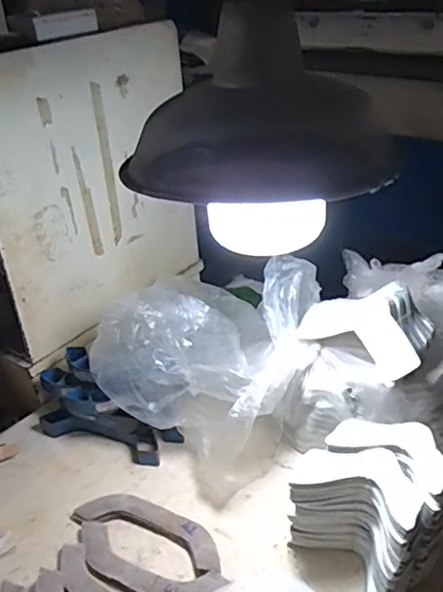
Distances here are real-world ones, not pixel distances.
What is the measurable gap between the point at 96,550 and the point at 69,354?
355 millimetres

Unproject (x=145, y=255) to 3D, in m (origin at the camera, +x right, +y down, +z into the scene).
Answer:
(-0.152, -0.081, 1.175)

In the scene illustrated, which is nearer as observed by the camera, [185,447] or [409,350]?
[409,350]

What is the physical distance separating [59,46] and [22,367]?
53.8 cm

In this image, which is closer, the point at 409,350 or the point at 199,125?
the point at 199,125

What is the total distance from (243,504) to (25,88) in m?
0.685

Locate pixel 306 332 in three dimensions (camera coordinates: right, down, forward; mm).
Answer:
(124, 54, 863)

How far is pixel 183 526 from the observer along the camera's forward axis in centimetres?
81.6

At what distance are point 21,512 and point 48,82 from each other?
25.70 inches

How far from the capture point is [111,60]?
0.983 m

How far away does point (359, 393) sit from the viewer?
2.759 feet

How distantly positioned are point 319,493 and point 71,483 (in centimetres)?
40.3

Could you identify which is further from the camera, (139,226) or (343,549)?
(139,226)

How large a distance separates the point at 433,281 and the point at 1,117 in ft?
2.428

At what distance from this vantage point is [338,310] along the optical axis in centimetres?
84.6

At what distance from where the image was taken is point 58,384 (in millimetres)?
1002

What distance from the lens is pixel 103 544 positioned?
31.51 inches

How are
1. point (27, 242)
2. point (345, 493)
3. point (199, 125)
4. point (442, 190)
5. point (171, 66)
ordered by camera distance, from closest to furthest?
point (199, 125), point (345, 493), point (27, 242), point (171, 66), point (442, 190)

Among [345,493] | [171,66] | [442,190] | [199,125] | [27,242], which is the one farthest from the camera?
[442,190]

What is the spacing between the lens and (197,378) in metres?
0.882

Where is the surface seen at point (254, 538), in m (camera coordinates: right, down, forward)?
(0.045, 0.333, 0.804)

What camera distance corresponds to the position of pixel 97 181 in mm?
1023

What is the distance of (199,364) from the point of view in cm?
88.4
